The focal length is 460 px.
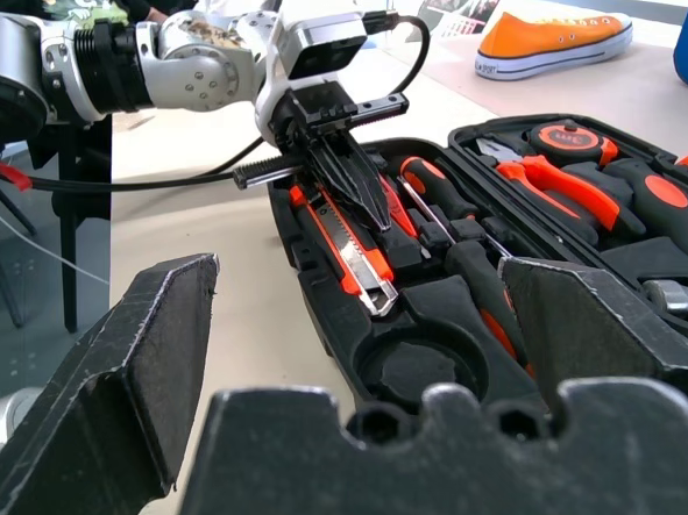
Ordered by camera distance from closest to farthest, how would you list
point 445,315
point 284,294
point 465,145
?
point 445,315, point 284,294, point 465,145

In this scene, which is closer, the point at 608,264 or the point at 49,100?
the point at 608,264

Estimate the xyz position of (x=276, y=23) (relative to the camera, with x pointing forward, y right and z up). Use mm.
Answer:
(257, -38, 132)

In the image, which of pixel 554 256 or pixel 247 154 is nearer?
pixel 554 256

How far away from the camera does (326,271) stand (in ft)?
0.82

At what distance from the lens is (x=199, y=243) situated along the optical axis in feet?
1.04

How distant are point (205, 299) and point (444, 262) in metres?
0.19

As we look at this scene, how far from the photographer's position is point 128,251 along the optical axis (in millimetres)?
313

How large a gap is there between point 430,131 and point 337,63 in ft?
0.72

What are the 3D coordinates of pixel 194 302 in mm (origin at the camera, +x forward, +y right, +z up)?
(87, -28, -9)

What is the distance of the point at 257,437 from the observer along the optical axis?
0.05 meters

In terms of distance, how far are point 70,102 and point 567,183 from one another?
0.34 meters

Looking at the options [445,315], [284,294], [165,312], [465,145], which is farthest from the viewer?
[465,145]

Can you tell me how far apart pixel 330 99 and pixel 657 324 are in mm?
239

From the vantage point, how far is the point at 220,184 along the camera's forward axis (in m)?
0.38

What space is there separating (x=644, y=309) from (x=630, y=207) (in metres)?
0.27

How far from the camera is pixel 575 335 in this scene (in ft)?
0.25

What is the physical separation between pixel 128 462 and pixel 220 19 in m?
0.33

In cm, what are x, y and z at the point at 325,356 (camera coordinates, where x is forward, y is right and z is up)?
(24.6, -0.9, -5.3)

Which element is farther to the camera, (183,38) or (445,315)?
(183,38)

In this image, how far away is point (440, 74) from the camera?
61.0cm

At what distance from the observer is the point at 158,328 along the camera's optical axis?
0.221 ft

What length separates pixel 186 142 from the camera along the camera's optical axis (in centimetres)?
45.3
